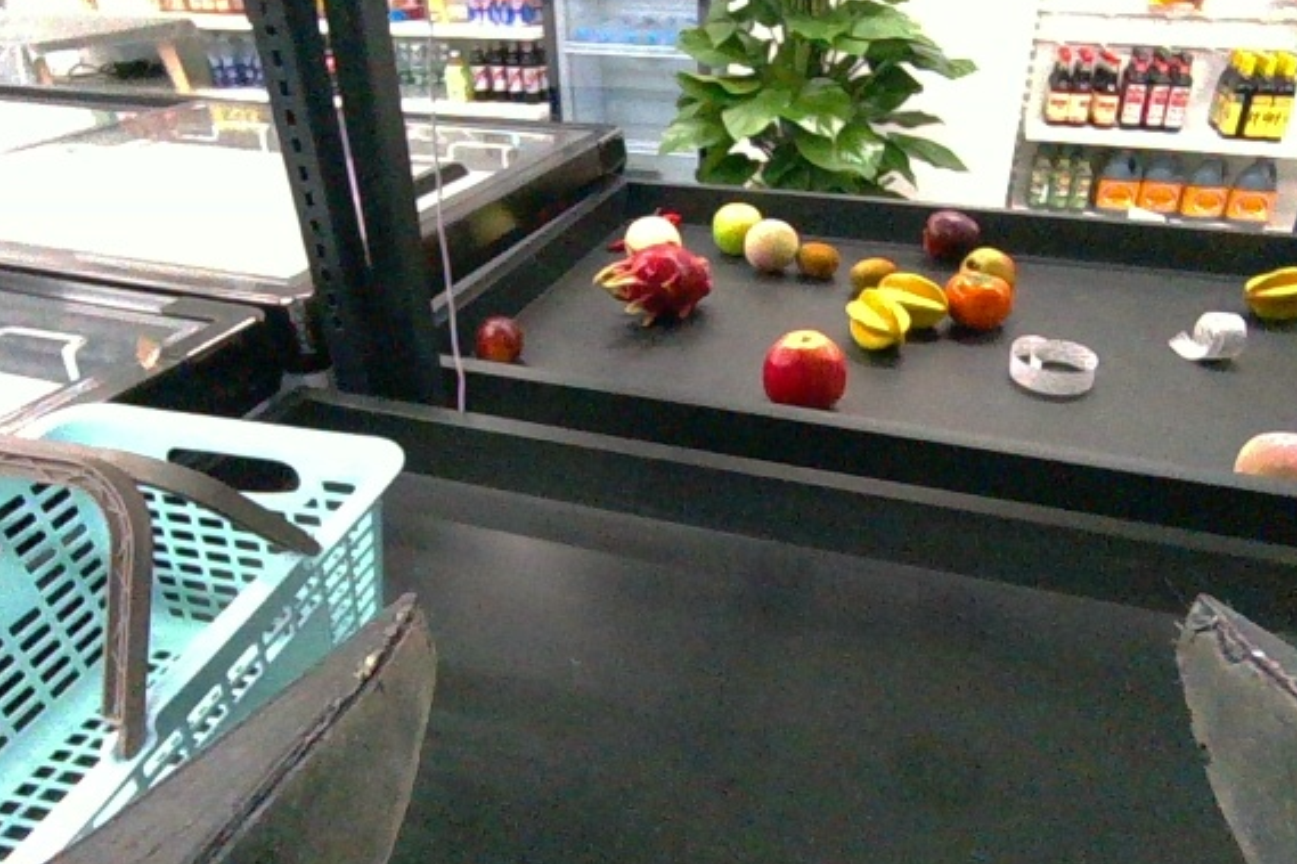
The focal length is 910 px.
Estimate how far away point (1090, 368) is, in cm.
106.1
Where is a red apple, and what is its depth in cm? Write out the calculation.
Location: (803, 370)
Edge pixels: (765, 362), (846, 373)
Size in pixels = √((846 − 765)² + (373 − 362)²) = 82 px
True size ≈ 9.1 cm
Distance = focal length × true size / size in pixels = 910 × 9.1 / 82 = 101.0 cm
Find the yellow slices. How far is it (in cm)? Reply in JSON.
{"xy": [894, 308], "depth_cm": 114.1}
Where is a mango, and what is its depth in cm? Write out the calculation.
Location: (1282, 292)
Edge pixels: (1275, 269), (1292, 323)
Size in pixels = √((1292 − 1275)² + (323 − 269)²) = 57 px
True size ≈ 7.7 cm
Distance = focal length × true size / size in pixels = 910 × 7.7 / 57 = 122.9 cm
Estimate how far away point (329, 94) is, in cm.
80.1
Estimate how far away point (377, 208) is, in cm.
85.4
